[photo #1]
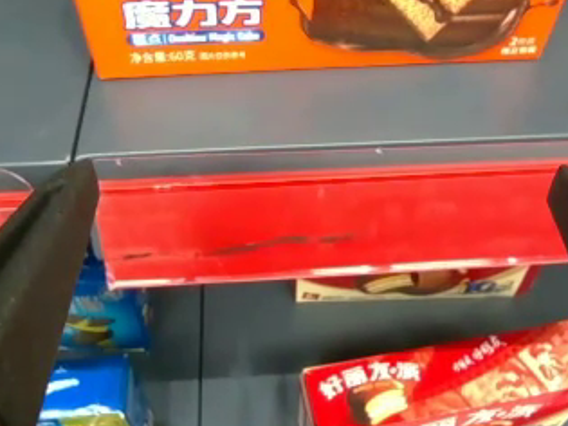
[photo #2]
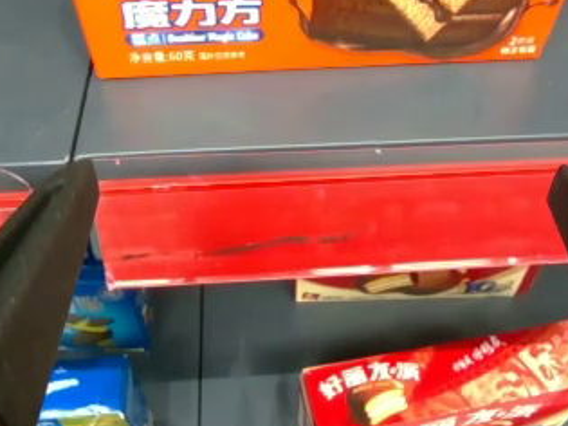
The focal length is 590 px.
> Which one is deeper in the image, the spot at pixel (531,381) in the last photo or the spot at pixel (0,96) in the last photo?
The spot at pixel (531,381) in the last photo.
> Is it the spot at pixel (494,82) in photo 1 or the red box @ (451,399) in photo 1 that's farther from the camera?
The red box @ (451,399) in photo 1.
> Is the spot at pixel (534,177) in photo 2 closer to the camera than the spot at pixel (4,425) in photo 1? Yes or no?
No.
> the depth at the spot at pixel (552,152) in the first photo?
About 20.8 cm.
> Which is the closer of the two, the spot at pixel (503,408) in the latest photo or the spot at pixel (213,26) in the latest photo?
The spot at pixel (213,26) in the latest photo.
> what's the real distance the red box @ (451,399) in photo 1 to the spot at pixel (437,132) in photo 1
About 29.8 cm.
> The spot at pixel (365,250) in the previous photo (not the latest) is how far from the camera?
About 21.3 cm.
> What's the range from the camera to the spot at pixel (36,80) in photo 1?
About 22.4 cm.
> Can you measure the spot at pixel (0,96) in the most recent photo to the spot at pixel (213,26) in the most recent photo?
About 8.4 cm.
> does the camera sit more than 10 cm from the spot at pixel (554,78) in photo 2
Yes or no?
Yes.
